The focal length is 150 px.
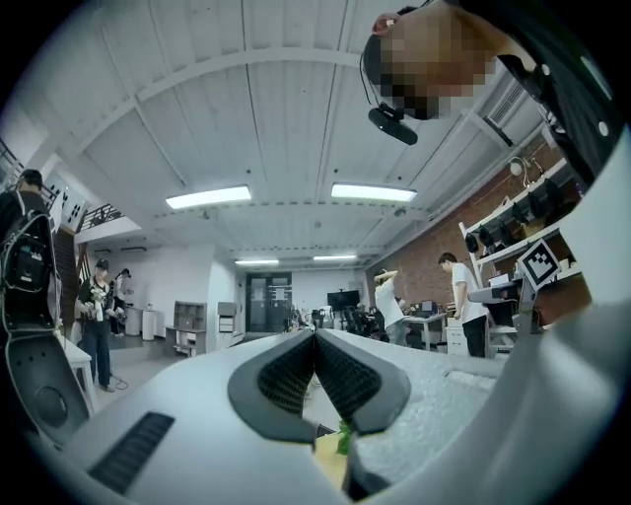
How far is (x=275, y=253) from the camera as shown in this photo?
4.356 metres

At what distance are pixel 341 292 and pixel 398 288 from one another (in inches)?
81.29

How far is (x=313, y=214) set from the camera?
98.98 inches

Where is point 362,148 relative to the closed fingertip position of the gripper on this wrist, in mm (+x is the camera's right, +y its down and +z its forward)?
(572, -1356, 1453)

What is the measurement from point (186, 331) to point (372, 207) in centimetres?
458.5

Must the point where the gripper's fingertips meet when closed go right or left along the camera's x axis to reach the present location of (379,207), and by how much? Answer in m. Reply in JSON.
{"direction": "right", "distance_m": 1.227}

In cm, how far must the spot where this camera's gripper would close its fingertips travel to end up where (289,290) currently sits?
542.5

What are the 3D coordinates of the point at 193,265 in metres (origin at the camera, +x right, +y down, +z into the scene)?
(-3.069, 0.292, 3.164)

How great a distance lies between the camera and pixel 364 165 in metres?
1.802

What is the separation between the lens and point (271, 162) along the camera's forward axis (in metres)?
1.691

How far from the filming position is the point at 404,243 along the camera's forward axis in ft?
11.662

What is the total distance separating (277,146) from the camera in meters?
1.492

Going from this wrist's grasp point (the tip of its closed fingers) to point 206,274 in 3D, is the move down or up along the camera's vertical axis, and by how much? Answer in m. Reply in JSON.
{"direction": "down", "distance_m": 0.445}

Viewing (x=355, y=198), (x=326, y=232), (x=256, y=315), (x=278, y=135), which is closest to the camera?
(x=278, y=135)

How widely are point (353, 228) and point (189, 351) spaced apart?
458.3 centimetres

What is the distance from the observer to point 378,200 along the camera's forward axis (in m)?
2.532

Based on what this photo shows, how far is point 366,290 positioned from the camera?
18.121 ft

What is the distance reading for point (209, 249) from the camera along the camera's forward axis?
337.9 centimetres

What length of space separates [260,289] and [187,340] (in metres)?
3.063

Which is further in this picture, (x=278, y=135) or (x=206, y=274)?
(x=206, y=274)

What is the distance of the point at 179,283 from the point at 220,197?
9.697ft

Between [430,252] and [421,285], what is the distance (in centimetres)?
82.9

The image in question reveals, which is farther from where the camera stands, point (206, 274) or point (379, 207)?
point (206, 274)

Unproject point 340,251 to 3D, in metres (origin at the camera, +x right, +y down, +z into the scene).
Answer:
(0.791, -0.101, 4.571)

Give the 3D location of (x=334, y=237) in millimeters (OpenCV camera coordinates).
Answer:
(516, -449, 3874)

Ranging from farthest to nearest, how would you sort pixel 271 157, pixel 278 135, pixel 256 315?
1. pixel 256 315
2. pixel 271 157
3. pixel 278 135
